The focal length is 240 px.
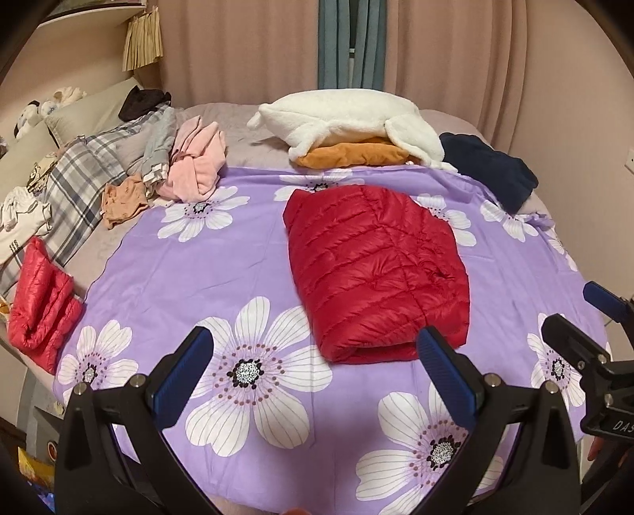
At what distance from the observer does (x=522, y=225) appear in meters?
0.518

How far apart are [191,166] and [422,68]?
1.245 metres

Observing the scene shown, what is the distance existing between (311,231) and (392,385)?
24.7 centimetres

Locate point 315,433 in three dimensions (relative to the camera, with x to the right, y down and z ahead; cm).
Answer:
(-0.2, 21.5, 24.1)

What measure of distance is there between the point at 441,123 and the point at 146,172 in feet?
3.994

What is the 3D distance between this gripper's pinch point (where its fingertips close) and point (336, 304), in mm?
142

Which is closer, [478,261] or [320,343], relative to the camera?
[320,343]

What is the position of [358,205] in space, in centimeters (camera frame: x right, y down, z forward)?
(5.7, -7.2, 33.0)

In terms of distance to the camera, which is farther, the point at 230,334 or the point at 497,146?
the point at 497,146

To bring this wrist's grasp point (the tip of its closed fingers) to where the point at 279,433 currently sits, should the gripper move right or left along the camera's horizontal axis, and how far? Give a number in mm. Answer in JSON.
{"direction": "left", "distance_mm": 46}

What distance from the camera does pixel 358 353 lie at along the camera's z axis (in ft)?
0.960

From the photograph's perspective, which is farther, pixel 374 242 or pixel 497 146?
pixel 497 146

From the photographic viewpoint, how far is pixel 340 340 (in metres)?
0.248

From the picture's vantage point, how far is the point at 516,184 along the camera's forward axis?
0.498 m

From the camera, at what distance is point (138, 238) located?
493 millimetres

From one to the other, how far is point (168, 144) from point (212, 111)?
695 millimetres

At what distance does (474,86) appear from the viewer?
91.2 cm

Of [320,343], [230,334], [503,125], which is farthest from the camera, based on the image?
[503,125]

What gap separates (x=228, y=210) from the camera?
0.562 metres

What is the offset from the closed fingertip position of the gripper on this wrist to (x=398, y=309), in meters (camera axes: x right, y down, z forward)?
(0.088, 0.020, 0.115)

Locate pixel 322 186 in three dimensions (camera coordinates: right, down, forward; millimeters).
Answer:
(14, -191, 631)

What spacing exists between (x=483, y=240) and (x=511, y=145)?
1310 mm

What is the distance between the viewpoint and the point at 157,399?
58mm

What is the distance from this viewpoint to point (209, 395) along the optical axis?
0.871ft

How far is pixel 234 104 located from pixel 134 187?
0.809m

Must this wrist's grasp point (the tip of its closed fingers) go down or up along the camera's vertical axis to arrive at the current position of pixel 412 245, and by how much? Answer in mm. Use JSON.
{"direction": "up", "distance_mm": 51}

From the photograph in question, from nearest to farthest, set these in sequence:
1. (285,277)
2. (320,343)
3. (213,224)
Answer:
(320,343) → (285,277) → (213,224)
